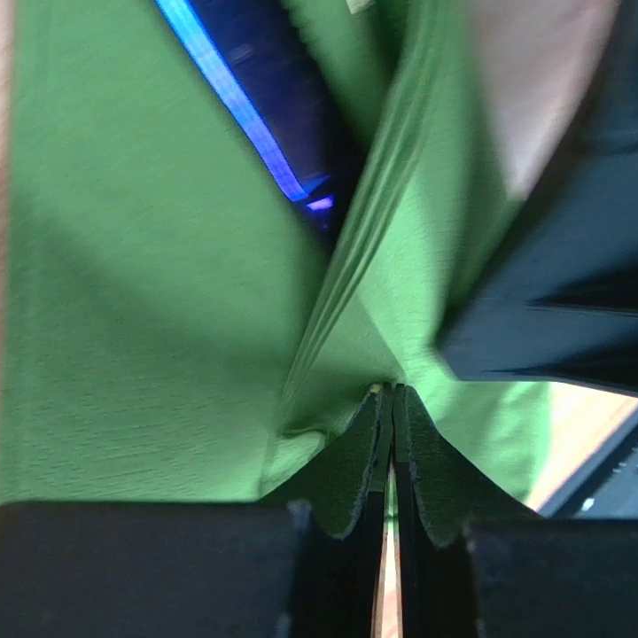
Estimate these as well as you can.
How far to the side of the end effector does the blue-purple stick located at (246, 113) lie? [mm] Just the number. Count right as positive.
-26
From the fingertips, how far forward (along the gripper axis) is the blue-purple stick located at (246, 113)? [mm] Just the number.
13
